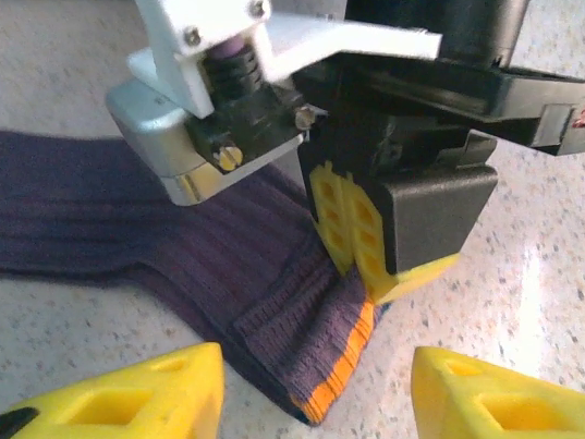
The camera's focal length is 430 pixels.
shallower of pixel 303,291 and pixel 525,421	pixel 525,421
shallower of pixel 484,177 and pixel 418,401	pixel 418,401
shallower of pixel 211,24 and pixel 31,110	pixel 211,24
